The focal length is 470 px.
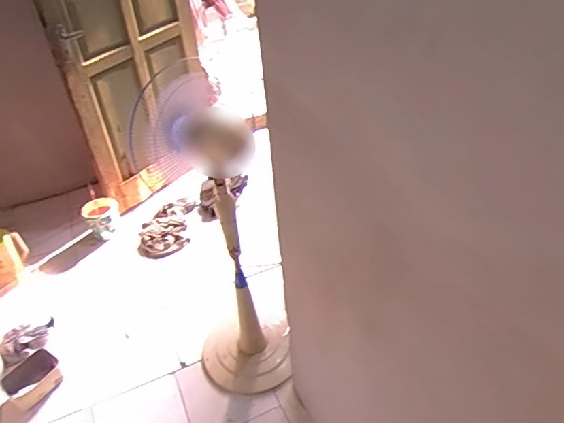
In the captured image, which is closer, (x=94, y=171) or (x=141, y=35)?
(x=141, y=35)

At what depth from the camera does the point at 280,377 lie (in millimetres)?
1712

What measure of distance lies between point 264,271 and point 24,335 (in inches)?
41.55

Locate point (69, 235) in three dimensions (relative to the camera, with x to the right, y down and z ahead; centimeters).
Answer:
(-112.6, 12.8, 247.4)

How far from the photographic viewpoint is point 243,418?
1.62 meters

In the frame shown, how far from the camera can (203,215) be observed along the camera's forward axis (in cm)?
252.2

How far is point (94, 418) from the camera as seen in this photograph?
1.69m

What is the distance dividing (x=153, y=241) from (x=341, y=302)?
4.923 feet

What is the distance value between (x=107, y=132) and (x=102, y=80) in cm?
25.3

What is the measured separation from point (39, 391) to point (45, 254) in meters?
0.86

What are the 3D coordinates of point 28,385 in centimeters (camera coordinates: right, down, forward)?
(-97.0, 66.4, 178.9)

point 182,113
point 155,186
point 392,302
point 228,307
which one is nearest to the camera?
point 392,302

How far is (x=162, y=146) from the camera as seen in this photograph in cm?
131.4

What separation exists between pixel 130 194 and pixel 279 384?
1.39 metres

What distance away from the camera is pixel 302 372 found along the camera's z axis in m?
1.49

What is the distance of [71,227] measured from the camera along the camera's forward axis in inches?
100.17

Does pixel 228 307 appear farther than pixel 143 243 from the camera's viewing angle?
No

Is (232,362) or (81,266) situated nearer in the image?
(232,362)

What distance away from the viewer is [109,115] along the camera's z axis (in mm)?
2207

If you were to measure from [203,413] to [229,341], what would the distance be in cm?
27.8

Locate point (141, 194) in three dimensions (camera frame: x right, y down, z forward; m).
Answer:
(-0.775, -0.095, 2.577)

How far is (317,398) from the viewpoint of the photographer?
146.9cm

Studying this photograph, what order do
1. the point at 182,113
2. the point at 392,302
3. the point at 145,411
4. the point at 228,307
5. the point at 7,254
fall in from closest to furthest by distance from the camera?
the point at 392,302, the point at 182,113, the point at 145,411, the point at 228,307, the point at 7,254
